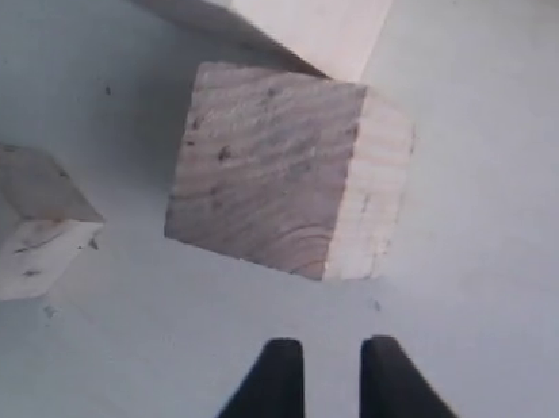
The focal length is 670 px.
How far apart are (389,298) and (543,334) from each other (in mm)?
46

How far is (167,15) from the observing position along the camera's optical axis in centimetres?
23.0

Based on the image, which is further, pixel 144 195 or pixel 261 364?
pixel 144 195

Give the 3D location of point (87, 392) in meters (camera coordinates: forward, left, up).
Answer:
(0.254, 0.071, -0.068)

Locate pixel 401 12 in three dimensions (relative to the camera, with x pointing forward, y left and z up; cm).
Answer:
(20.8, -3.8, 6.2)

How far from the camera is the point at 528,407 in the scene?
188 mm

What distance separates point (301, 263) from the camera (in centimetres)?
16.3

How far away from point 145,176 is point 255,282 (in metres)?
0.058

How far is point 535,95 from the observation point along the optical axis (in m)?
0.190

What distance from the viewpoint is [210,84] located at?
6.95 inches

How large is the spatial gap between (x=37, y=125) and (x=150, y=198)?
0.061 meters

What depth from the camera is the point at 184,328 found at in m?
0.237

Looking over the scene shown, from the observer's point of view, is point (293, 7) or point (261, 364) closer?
point (261, 364)

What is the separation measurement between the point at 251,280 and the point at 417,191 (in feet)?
0.212

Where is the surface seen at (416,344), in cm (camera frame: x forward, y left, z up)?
(20.2, -4.2, -4.1)

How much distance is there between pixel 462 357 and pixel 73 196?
150 mm

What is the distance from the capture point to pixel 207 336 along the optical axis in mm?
233

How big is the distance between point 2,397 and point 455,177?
0.640ft

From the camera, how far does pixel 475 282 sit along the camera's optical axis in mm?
195

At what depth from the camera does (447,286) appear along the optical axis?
19.9cm

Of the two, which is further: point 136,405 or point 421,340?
point 136,405

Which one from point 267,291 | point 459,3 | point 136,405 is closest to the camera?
point 459,3

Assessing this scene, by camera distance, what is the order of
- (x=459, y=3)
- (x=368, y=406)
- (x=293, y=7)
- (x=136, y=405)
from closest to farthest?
(x=368, y=406), (x=293, y=7), (x=459, y=3), (x=136, y=405)
